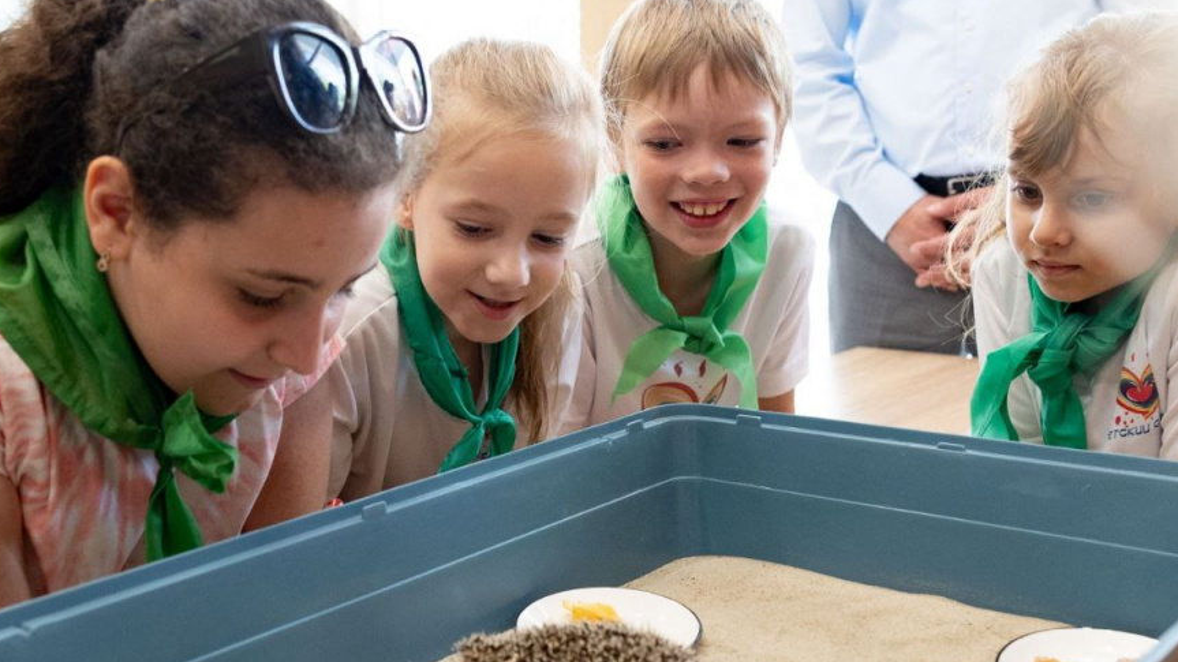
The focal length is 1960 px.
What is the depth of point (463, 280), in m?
1.412
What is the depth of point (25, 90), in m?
1.108
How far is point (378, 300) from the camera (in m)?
1.445
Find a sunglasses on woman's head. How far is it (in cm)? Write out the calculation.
Position in the image: (318, 75)
Endpoints: (148, 94), (425, 81)
Size in pixels = sqrt((425 - 148)^2 + (94 - 81)^2) = 277 px
Physical size ≈ 14.7 cm
Depth = focal length * physical size / size in pixels = 1960 * 14.7 / 277 = 104.0 cm
